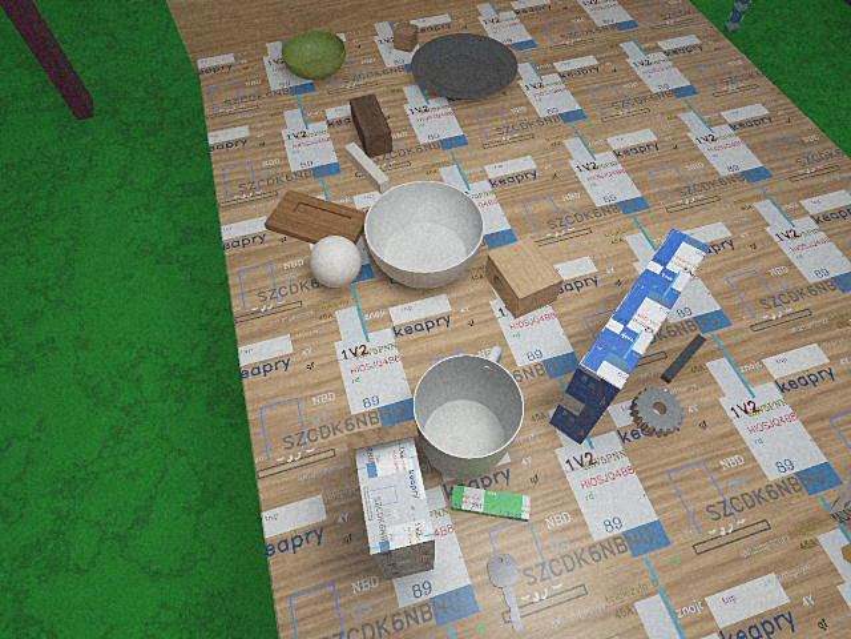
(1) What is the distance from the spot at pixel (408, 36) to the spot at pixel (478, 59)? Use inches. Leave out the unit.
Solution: 4.3
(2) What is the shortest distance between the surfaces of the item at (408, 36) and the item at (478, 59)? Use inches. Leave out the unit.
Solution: 0.6
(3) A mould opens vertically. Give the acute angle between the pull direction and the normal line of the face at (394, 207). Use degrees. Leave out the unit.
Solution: 75
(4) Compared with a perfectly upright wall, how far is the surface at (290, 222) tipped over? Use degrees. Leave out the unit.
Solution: 89
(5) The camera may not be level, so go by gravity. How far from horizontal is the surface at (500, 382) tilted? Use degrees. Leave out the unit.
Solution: 88
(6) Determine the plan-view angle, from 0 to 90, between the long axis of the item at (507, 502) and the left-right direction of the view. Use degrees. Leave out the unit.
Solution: 9
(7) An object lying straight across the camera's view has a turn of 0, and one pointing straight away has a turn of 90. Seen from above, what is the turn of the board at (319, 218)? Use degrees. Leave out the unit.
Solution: 22
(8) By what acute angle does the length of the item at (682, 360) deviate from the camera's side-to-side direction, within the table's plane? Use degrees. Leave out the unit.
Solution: 44
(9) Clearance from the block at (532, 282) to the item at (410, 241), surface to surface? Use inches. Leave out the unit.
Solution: 0.4
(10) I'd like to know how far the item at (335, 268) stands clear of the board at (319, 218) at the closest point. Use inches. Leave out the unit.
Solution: 0.4
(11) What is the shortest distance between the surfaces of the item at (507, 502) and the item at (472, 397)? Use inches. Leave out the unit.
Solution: 0.3
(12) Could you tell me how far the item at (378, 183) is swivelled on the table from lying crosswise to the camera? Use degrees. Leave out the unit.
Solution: 54
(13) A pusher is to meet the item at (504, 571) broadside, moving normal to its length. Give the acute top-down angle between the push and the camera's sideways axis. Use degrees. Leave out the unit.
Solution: 10
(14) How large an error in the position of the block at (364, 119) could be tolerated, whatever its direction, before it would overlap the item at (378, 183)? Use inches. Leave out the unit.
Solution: 0.3
